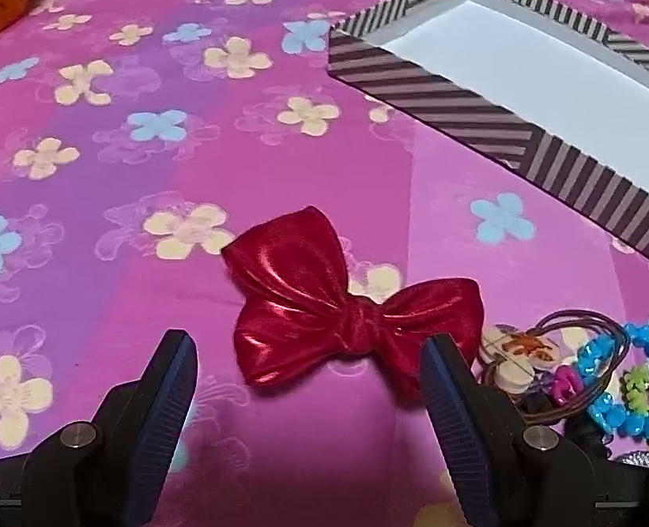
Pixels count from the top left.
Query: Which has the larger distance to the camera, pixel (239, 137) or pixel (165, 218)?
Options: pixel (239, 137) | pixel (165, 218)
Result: pixel (239, 137)
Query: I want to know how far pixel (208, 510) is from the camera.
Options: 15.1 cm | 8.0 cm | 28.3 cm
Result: 15.1 cm
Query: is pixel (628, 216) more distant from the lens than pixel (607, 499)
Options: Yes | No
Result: Yes
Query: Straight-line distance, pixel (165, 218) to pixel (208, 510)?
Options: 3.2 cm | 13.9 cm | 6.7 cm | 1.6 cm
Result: 13.9 cm
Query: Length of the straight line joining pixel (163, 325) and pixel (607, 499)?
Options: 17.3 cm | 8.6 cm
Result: 17.3 cm
